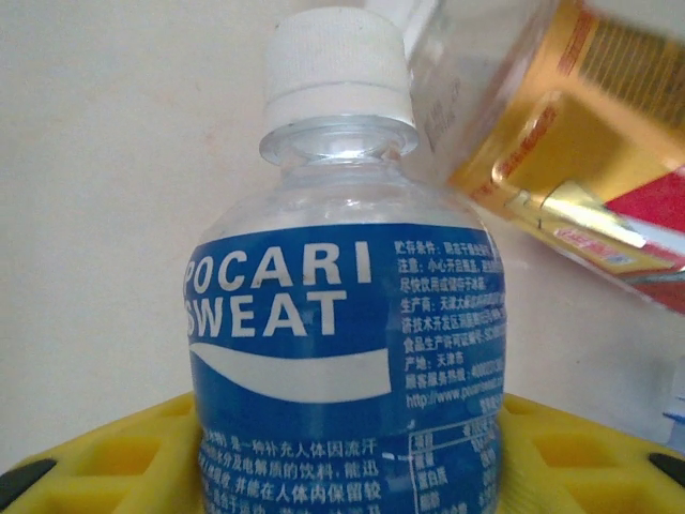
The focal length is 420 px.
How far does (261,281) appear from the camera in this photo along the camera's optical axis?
61 millimetres

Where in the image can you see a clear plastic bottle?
[343,321]

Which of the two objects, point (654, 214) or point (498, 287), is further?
point (654, 214)

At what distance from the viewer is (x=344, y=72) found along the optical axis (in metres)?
0.077

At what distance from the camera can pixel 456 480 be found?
0.061 meters

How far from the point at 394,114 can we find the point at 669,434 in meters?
0.145

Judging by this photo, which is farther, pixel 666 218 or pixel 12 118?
pixel 12 118

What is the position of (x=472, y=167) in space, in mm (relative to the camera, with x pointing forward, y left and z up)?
(104, -32, 22)

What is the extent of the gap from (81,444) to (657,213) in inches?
4.91

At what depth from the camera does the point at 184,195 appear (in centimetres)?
14.1

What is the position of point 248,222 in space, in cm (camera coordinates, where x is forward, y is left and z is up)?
(6.6, 1.5, 0.5)

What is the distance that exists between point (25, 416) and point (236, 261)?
0.118 m

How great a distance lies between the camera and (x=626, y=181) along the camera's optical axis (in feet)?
0.309

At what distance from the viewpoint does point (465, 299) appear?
0.065 metres

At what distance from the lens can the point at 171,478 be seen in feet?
0.209

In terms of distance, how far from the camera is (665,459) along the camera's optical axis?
61 millimetres

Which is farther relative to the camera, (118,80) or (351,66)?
(118,80)

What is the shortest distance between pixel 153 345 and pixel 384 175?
0.100m
